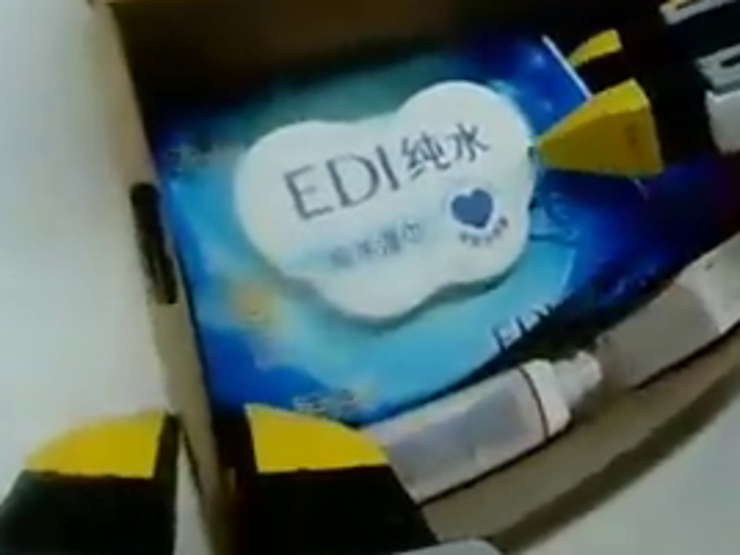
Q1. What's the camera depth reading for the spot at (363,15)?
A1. about 18.2 cm

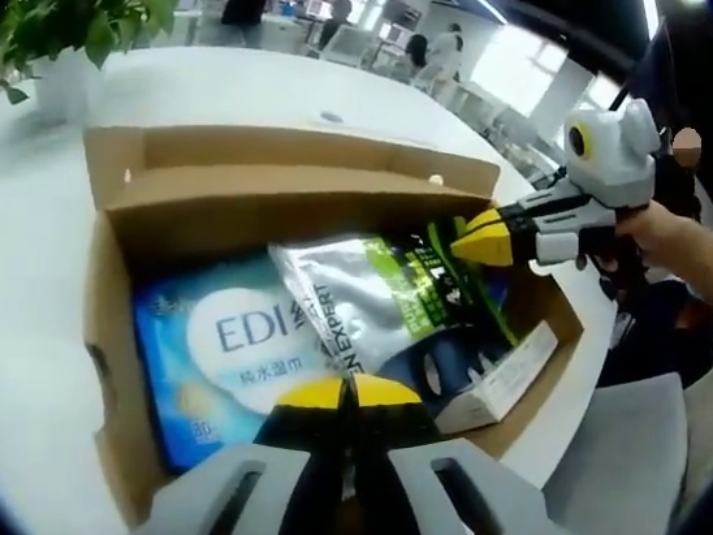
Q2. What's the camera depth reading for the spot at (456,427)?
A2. about 14.0 cm

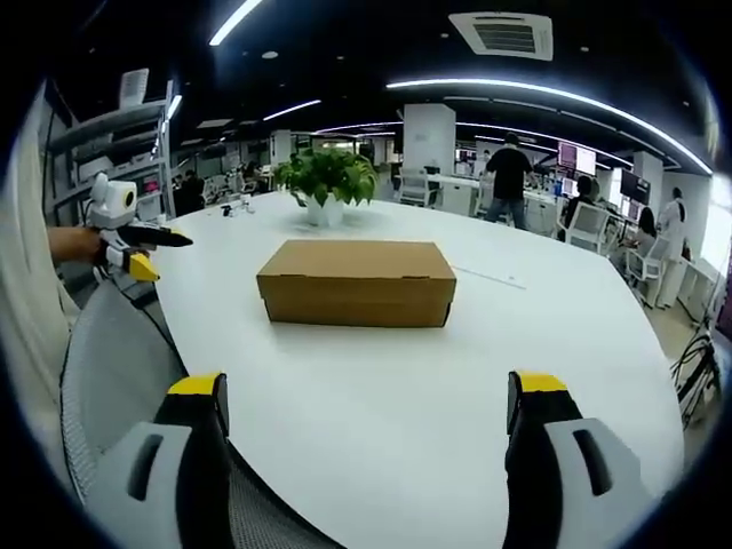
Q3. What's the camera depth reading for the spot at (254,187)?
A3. about 497.5 cm

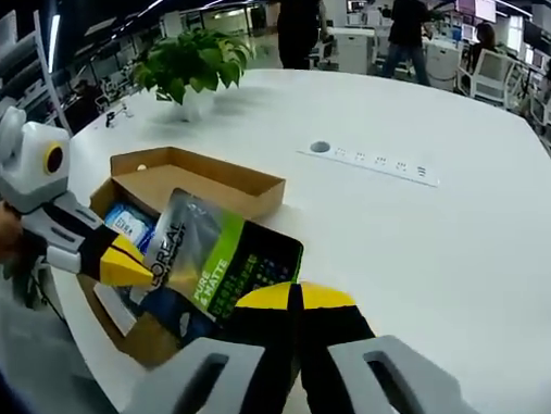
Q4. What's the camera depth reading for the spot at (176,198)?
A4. about 18.7 cm

